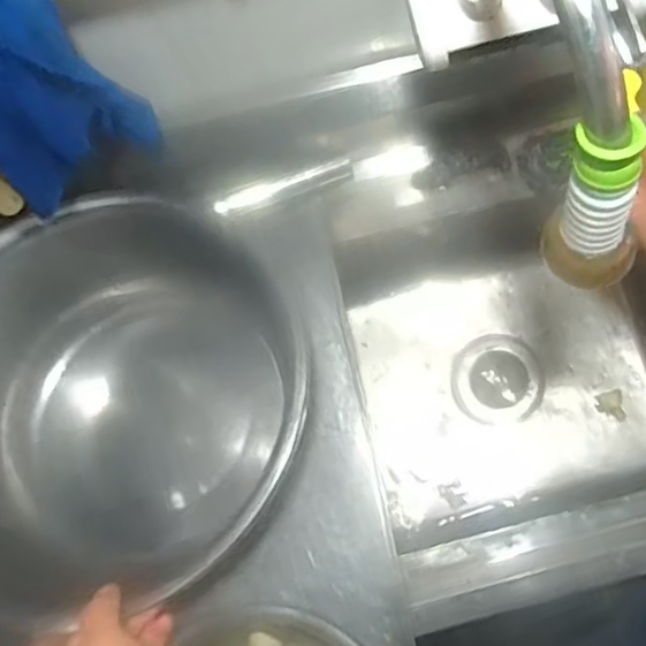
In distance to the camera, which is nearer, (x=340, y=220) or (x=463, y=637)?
(x=463, y=637)

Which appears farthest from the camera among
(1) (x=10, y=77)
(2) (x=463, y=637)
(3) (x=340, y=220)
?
(3) (x=340, y=220)

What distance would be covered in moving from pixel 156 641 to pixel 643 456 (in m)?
0.57

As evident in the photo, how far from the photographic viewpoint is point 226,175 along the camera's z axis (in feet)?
2.45

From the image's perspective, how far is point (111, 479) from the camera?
745 millimetres

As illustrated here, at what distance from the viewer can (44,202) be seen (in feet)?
1.91

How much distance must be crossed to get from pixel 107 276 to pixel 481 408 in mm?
449

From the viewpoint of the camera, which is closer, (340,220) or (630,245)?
(630,245)

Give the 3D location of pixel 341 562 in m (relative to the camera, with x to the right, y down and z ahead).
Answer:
(0.023, 0.206, 0.673)

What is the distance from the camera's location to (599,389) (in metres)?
0.87

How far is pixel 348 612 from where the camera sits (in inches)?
26.17

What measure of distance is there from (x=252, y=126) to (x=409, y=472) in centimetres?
44.0

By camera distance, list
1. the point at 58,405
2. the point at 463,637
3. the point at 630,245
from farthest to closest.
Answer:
the point at 58,405 → the point at 463,637 → the point at 630,245

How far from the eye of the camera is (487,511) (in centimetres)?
88.8

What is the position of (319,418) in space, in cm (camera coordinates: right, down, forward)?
(0.3, 8.5, 70.2)

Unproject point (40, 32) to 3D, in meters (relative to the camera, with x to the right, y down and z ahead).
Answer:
(-0.179, -0.192, 0.504)

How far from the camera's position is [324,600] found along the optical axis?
26.35 inches

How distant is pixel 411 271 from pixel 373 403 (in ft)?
0.98

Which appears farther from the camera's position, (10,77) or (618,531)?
(618,531)

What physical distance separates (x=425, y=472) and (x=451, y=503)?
0.05 m

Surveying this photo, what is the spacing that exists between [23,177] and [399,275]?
2.245 ft

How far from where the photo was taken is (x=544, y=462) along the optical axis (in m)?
0.88

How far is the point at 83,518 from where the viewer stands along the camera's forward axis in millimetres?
728
